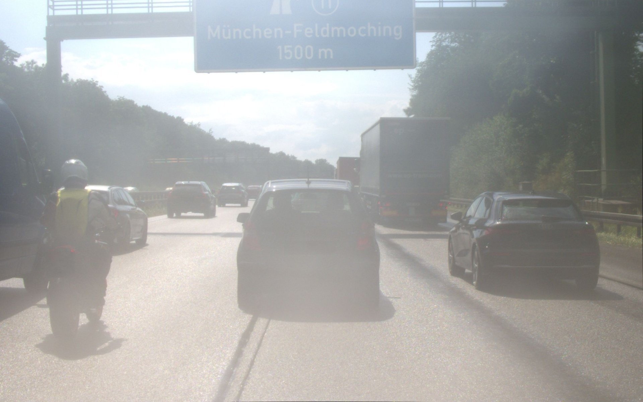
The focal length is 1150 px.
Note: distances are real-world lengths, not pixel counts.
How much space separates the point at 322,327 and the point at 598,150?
1604 inches

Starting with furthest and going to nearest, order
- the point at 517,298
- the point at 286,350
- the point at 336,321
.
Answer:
the point at 517,298
the point at 336,321
the point at 286,350

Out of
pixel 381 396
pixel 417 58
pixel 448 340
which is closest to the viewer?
pixel 381 396

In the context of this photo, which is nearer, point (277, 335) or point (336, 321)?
point (277, 335)

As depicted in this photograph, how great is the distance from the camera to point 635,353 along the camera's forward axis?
10.5 metres

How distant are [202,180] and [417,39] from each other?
44.6ft

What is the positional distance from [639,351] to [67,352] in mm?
5126

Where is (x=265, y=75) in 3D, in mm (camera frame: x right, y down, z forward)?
(-1971, -4412, 41886)

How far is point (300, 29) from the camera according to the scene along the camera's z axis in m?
41.4

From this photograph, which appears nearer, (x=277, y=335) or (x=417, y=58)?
(x=277, y=335)

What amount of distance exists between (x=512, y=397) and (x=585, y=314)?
5.66 meters

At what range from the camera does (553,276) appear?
51.4 ft

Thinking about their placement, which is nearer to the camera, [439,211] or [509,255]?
[509,255]

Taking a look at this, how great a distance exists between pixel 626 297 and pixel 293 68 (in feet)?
88.3

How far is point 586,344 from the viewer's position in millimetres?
11000

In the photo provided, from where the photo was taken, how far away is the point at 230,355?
10.1m

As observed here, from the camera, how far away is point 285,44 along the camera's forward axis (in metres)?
41.4

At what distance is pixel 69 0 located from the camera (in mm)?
42628

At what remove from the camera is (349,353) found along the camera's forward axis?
10495mm

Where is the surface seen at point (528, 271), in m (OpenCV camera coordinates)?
(2.87, 1.02, 15.70)

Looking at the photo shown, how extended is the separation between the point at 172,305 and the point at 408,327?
3.39 m

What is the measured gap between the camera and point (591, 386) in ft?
28.9

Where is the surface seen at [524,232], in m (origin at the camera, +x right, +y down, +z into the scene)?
(2.82, 0.49, 15.78)
